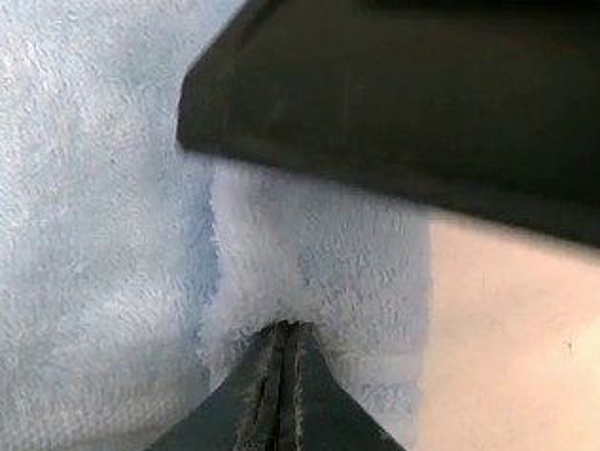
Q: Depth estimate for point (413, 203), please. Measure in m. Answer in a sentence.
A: I'd say 0.080 metres.
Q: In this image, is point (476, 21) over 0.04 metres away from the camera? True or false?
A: true
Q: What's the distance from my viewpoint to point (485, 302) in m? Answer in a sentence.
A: I'd say 0.193 metres.
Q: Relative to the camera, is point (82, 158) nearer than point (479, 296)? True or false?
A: true
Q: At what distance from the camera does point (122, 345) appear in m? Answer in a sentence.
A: It's 0.137 metres away.
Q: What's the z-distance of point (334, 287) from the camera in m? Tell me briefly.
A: Roughly 0.148 metres.
